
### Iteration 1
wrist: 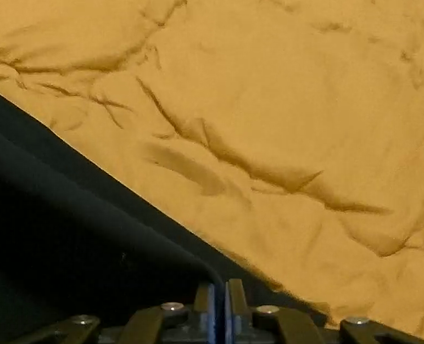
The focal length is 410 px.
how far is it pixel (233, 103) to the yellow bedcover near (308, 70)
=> ~12.2 centimetres
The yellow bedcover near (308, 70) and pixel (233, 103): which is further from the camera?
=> the yellow bedcover near (308, 70)

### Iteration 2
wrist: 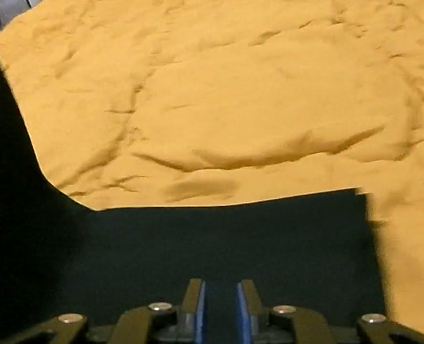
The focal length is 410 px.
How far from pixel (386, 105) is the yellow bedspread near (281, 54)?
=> ~20.4 centimetres
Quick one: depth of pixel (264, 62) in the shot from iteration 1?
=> ~43.7 centimetres
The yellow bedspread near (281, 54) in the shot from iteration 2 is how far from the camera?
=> ~53.8 centimetres
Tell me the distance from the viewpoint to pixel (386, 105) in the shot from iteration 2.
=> ~37.3 centimetres
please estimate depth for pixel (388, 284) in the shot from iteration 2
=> ~21.4 centimetres
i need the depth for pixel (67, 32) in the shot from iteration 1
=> ~41.4 centimetres
